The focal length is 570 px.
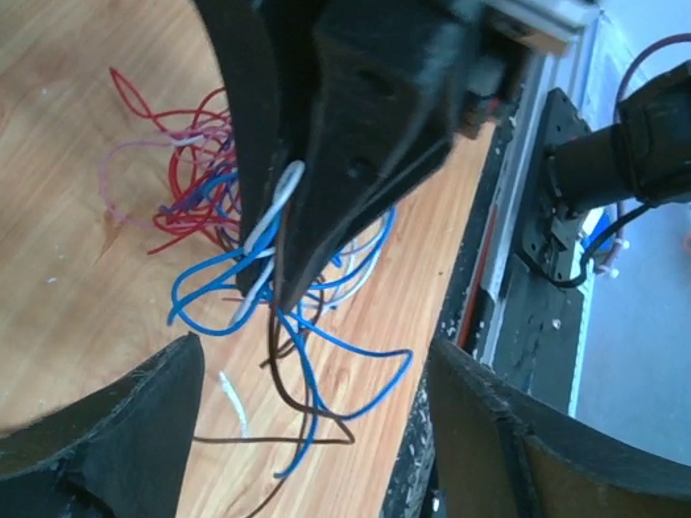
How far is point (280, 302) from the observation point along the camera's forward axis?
185 millimetres

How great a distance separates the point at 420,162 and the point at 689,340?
1.987ft

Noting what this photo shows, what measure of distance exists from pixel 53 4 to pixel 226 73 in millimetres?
176

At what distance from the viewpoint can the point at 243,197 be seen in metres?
0.161

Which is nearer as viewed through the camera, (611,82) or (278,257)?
(278,257)

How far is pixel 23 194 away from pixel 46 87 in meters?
0.051

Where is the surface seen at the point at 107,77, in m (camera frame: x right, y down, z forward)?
(-0.111, -0.085, 0.263)

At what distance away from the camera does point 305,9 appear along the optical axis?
11.3 cm

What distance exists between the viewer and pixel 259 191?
0.513 feet

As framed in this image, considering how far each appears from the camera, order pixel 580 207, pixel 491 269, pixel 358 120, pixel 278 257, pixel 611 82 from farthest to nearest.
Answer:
1. pixel 611 82
2. pixel 580 207
3. pixel 491 269
4. pixel 278 257
5. pixel 358 120

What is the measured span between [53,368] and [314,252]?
0.130m

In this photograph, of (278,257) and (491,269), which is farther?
(491,269)

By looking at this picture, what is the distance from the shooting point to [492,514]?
9.5cm

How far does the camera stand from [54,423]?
0.281 feet

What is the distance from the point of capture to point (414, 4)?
3.82 inches

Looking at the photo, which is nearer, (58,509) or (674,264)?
(58,509)

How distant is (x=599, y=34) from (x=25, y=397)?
0.693m

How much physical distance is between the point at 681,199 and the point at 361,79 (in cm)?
41.4

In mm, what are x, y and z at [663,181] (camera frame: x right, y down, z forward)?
(230, -56, 425)

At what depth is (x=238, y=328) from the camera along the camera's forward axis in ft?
0.872

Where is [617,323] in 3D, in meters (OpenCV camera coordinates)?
(0.256, 0.061, 0.545)

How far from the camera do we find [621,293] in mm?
565

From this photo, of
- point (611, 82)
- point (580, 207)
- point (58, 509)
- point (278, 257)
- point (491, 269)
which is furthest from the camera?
point (611, 82)
